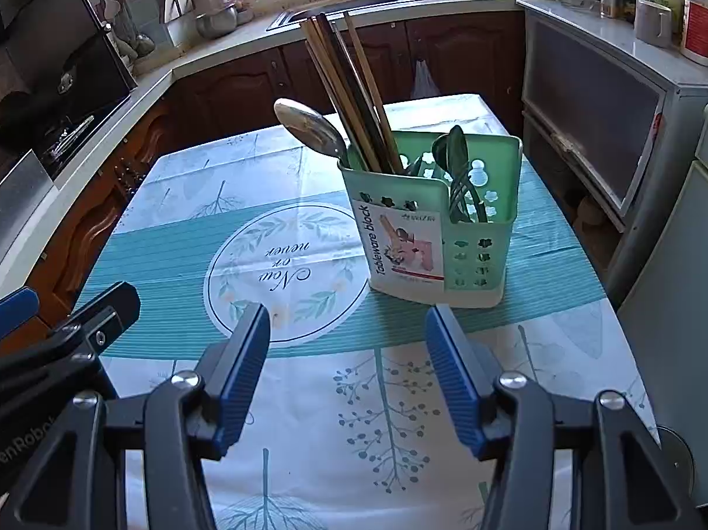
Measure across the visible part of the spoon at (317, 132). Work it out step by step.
True size ≈ 6.8 cm
Edge pixels: (275, 100), (346, 155)
Size in the image = √((346 − 275)² + (155 − 100)²) = 90 px
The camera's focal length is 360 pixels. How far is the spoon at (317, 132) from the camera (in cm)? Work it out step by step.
Depth = focal length × true size ÷ size in the image = 360 × 6.8 ÷ 90 = 27.2 cm
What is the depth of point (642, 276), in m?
0.579
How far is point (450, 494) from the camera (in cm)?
19.5
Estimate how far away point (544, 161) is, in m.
1.036
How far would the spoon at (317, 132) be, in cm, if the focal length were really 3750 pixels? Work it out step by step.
Depth = focal length × true size ÷ size in the image = 3750 × 6.8 ÷ 90 = 283.3 cm
